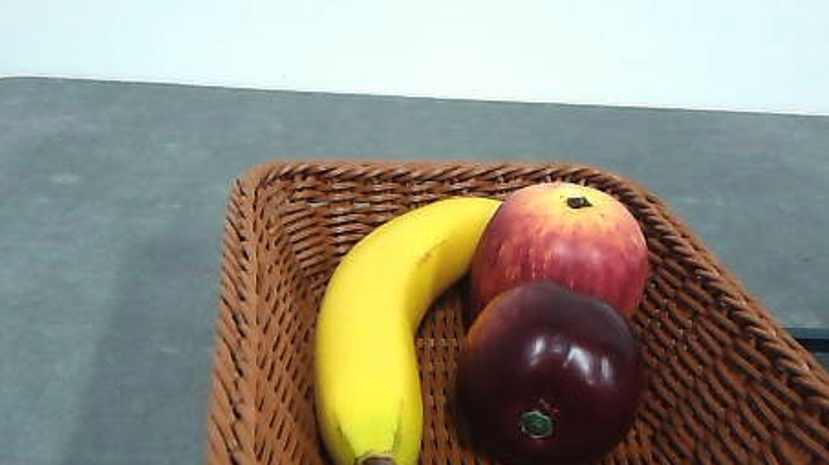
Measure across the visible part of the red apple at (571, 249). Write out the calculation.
Actual size ≈ 6.7 cm
Endpoints: (476, 249), (646, 249)
Apparent size = 646 − 476 = 170 px
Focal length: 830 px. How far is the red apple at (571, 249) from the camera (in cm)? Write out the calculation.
Depth = focal length × actual size ÷ apparent size = 830 × 6.7 ÷ 170 = 32.7 cm
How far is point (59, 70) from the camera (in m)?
0.692
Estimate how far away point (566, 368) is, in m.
0.271
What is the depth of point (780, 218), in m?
0.531
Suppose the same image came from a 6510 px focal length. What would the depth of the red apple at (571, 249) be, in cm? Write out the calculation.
Depth = focal length × actual size ÷ apparent size = 6510 × 6.7 ÷ 170 = 256.6 cm
